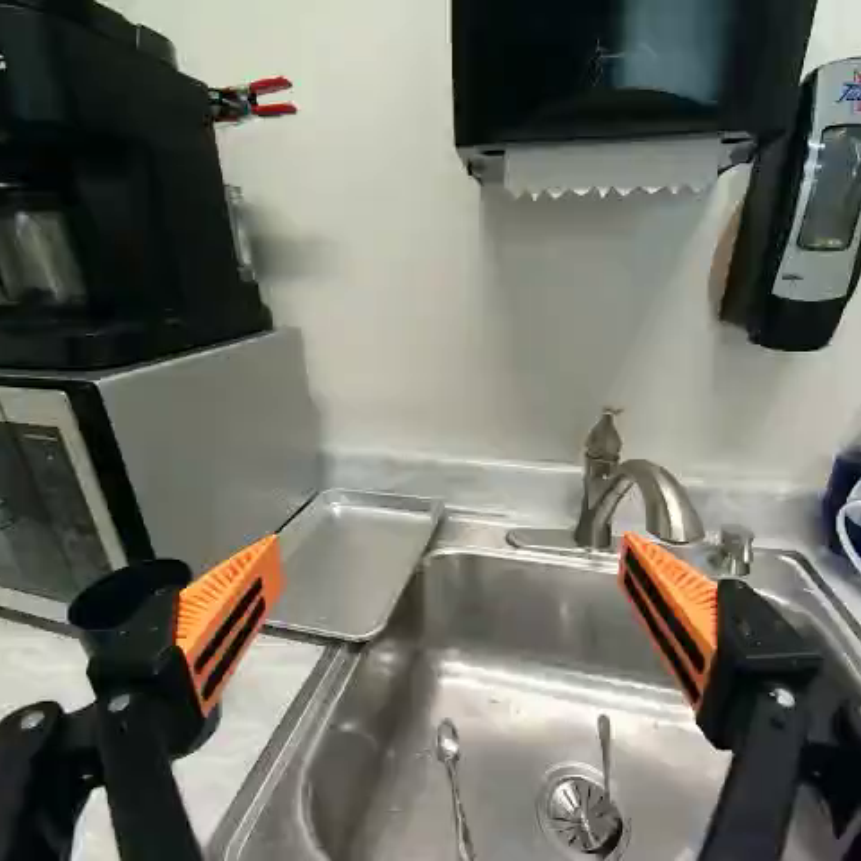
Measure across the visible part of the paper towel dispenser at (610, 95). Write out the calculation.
True size ≈ 29.9 cm
Opposite edges: (454, 95), (797, 95)
Size in the image = 797 - 454 = 343 px
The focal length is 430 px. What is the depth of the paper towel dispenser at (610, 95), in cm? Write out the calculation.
Depth = focal length * true size / size in the image = 430 * 29.9 / 343 = 37.5 cm
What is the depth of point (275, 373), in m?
0.638
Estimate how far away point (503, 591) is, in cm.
68.3
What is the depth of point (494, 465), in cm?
75.9
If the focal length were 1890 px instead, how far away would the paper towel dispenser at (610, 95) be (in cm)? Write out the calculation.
Depth = focal length * true size / size in the image = 1890 * 29.9 / 343 = 164.8 cm
